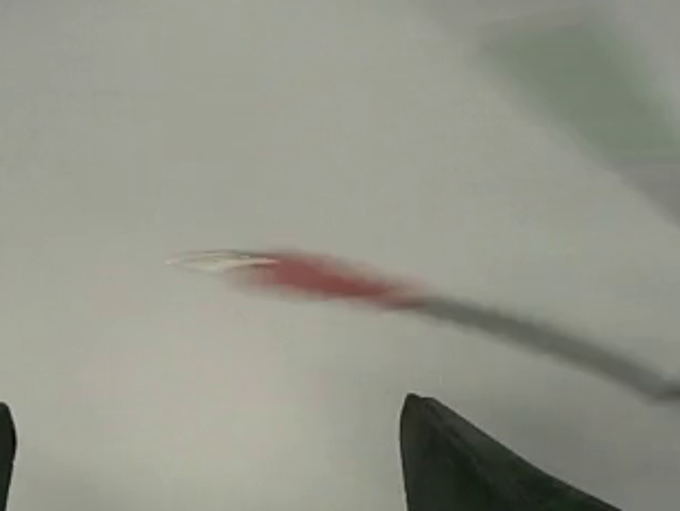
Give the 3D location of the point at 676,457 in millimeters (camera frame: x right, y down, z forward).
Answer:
(111, 68, 297)

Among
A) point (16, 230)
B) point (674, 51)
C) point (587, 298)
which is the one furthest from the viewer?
point (16, 230)

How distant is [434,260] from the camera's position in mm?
350

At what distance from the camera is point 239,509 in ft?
1.436

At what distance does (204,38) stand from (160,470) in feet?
0.778

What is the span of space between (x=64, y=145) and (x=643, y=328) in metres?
0.348

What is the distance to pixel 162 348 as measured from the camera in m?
0.464

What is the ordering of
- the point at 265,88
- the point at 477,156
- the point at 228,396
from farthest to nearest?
the point at 228,396 → the point at 265,88 → the point at 477,156

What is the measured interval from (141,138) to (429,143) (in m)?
0.182

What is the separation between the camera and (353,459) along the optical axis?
38.5cm

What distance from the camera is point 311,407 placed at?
0.399 metres

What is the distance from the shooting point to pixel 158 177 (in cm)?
45.3

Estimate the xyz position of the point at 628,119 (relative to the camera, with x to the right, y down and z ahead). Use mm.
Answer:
(93, -44, 298)

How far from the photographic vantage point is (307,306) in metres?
0.395

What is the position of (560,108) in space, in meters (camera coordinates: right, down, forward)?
(0.075, -0.050, 0.312)

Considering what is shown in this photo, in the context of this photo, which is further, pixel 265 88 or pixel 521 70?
pixel 265 88

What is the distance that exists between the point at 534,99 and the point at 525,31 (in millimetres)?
24

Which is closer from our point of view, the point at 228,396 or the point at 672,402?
the point at 672,402

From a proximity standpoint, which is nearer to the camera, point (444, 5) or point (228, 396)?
point (444, 5)

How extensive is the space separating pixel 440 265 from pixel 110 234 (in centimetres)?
22.0

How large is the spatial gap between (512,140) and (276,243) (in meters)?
0.126

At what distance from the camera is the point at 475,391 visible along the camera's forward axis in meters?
0.343

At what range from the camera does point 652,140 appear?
29.3cm
